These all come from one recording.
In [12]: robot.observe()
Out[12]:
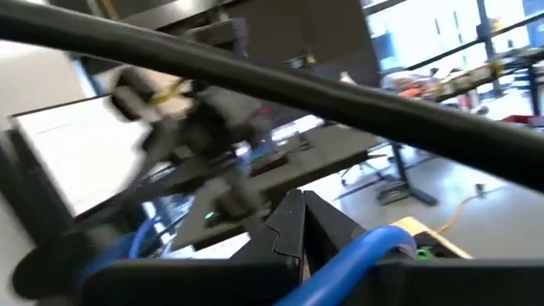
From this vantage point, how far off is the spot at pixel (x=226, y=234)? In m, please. approx. 0.90 metres
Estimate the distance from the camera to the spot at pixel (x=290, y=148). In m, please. approx. 1.16 metres
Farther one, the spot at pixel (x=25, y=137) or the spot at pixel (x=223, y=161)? the spot at pixel (x=25, y=137)
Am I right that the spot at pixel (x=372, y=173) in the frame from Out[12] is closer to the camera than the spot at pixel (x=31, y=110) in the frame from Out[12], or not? no
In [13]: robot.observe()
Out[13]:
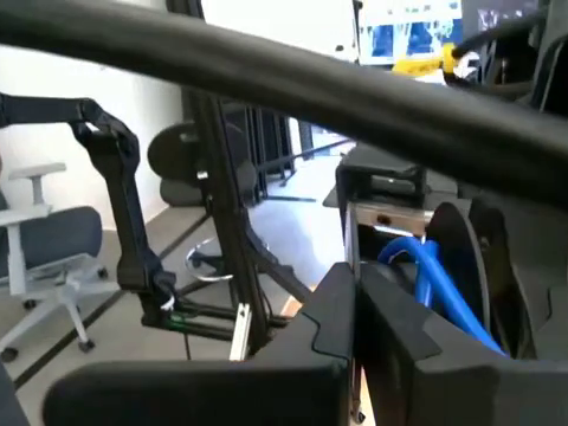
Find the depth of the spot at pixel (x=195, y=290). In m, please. approx. 2.12 metres
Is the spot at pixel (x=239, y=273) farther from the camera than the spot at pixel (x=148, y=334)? no
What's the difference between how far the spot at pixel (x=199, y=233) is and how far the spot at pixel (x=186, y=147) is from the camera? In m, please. approx. 1.29 metres
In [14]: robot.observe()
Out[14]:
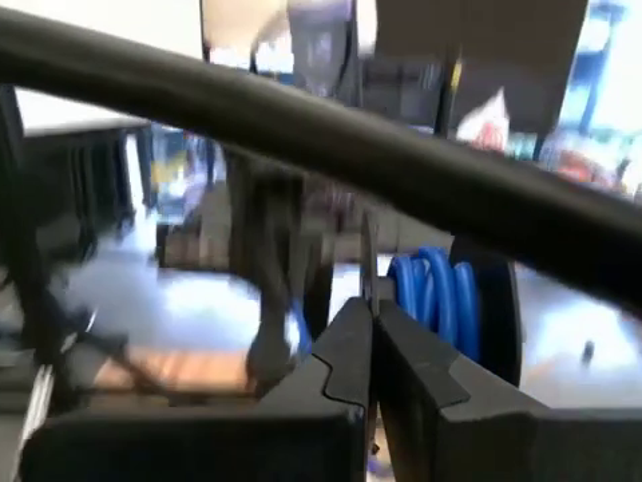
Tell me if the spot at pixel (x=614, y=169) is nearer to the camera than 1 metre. no
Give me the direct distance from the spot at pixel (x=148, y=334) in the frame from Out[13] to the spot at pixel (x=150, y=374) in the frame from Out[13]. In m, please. approx. 2.11 metres
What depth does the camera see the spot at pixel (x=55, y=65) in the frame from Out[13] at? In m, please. approx. 2.55 metres
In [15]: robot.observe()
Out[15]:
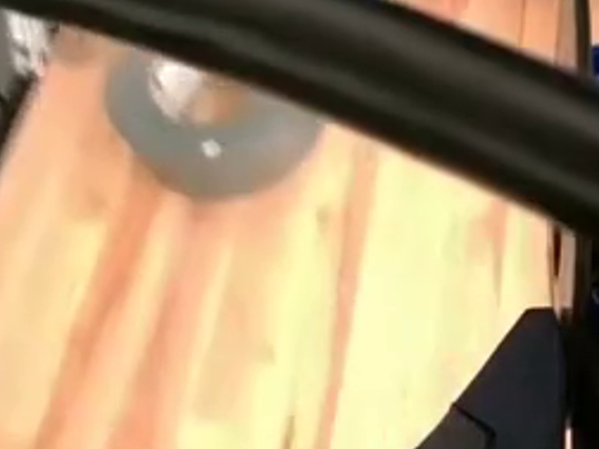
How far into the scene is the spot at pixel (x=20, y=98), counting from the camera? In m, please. approx. 0.63 metres
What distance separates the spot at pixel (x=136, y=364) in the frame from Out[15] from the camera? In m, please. approx. 0.50 metres
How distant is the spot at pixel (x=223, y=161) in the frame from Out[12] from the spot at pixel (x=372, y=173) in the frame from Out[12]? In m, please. approx. 3.10 metres
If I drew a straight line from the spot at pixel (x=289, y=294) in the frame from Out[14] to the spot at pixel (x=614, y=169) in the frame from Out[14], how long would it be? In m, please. approx. 2.38 metres
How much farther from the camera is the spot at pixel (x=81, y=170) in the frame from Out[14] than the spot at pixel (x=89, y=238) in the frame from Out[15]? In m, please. 2.26 metres
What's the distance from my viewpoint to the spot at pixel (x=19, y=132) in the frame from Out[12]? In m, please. approx. 2.11 metres
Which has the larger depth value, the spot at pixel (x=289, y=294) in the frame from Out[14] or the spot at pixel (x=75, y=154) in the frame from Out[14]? the spot at pixel (x=75, y=154) in the frame from Out[14]
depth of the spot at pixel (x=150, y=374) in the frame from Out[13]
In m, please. approx. 0.03 metres
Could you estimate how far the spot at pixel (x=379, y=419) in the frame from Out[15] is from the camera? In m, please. approx. 0.43 metres
